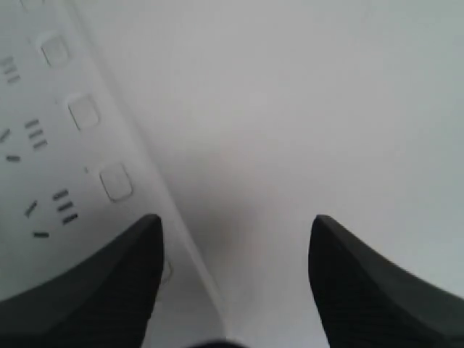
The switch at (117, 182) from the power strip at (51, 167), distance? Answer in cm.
3.2 cm.
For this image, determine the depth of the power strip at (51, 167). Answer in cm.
16.7 cm.
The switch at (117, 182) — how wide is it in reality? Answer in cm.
1.2 cm.
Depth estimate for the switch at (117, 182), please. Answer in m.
0.164 m.
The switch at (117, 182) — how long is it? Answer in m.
0.017 m.
